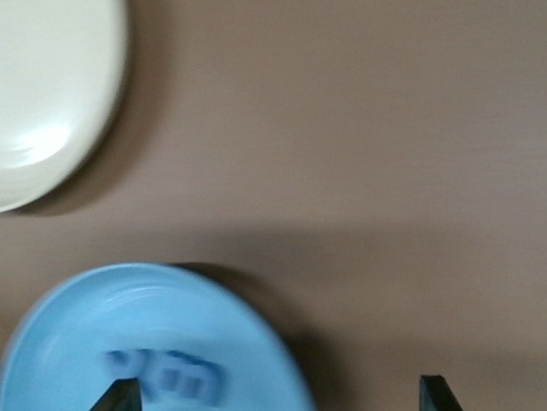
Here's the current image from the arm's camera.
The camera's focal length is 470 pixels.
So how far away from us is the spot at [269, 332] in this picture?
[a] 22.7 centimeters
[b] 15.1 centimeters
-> a
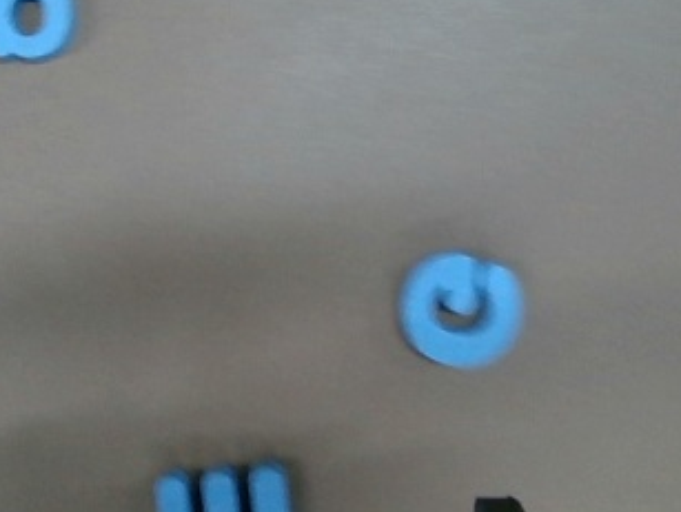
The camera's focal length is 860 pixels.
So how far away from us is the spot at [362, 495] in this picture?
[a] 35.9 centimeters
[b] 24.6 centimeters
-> b
